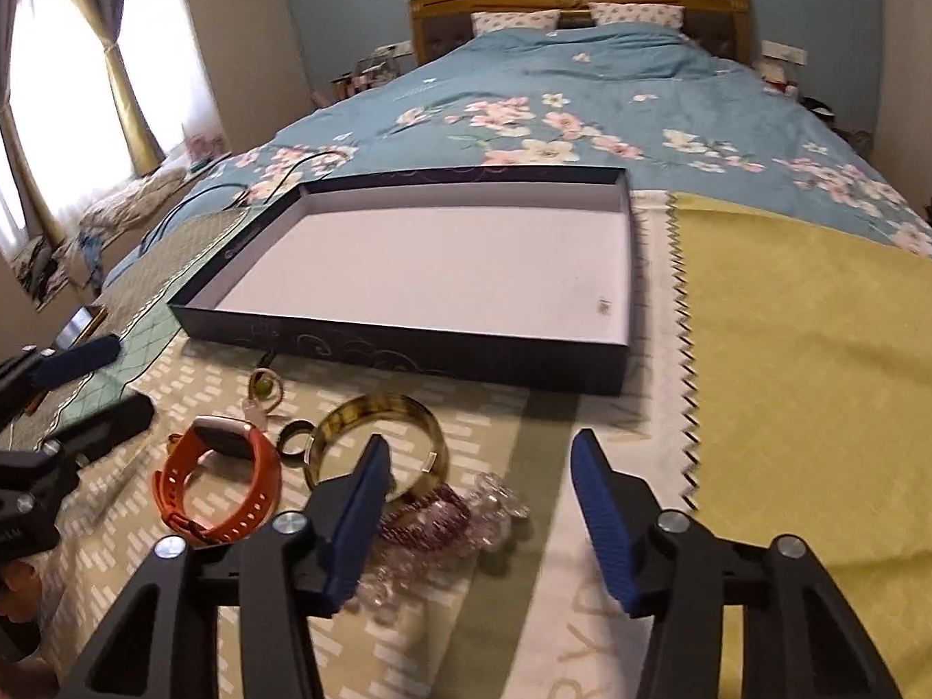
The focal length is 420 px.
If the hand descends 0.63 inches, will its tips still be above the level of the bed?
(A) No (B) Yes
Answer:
B
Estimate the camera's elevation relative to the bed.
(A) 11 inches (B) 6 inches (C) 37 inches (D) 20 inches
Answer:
B
